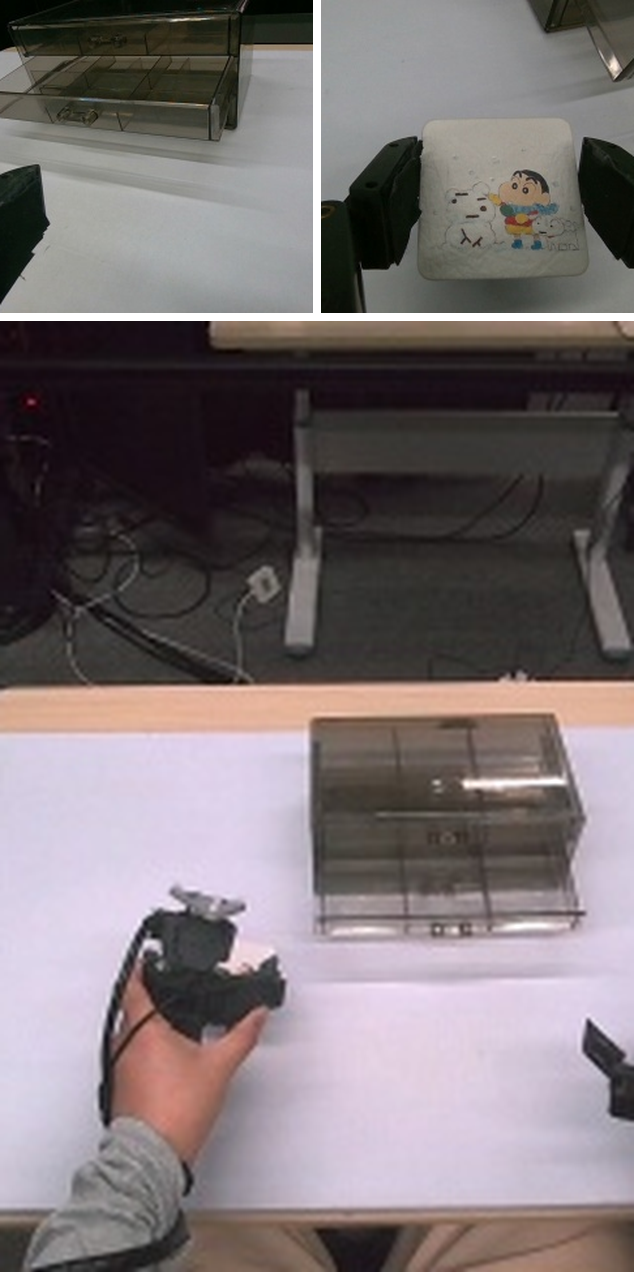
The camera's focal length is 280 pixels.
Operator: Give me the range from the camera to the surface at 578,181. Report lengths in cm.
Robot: 9.3 cm
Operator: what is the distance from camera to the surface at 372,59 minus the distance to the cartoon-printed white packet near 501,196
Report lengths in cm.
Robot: 8.2 cm
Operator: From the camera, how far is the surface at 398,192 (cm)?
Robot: 7.5 cm
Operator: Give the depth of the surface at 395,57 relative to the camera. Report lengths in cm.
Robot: 17.2 cm
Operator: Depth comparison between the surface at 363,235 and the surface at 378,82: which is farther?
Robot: The surface at 378,82
